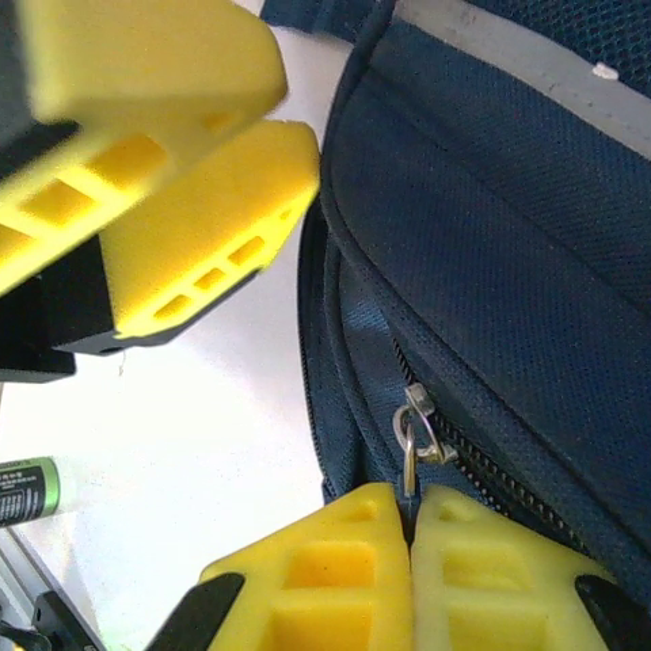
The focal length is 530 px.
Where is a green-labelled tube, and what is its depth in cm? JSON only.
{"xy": [12, 495], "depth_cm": 40.7}
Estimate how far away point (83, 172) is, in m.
0.074
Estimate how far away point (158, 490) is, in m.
0.345
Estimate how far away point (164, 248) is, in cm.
12.3
